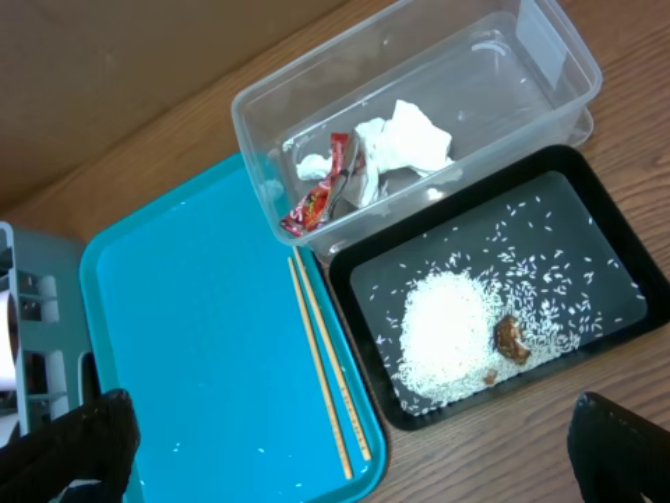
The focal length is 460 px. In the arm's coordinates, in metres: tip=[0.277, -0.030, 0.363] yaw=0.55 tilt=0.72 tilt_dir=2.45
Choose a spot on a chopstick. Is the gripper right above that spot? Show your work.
Chopstick: at (303, 309)
Spot straight below the gripper: (455, 376)
Error right in the image ≈ -0.160 m
Error up in the image ≈ 0.070 m
Image right, in the arm's axes = (cos(yaw), sin(yaw)) = (cos(0.55), sin(0.55)) = (0.853, 0.523)
Image up, in the arm's axes = (-sin(yaw), cos(yaw)) = (-0.523, 0.853)
Move = error right * image right + error up * image up = -0.160 * (0.853, 0.523) + 0.070 * (-0.523, 0.853) = (-0.173, -0.024) m
Target = tip + move = (0.277, -0.030) + (-0.173, -0.024) = (0.104, -0.054) m
Distance to move = sqrt((-0.173)^2 + (-0.024)^2) = 0.175 m
Lined up (within 0.02 m)? 0.175 >= 0.02, so no
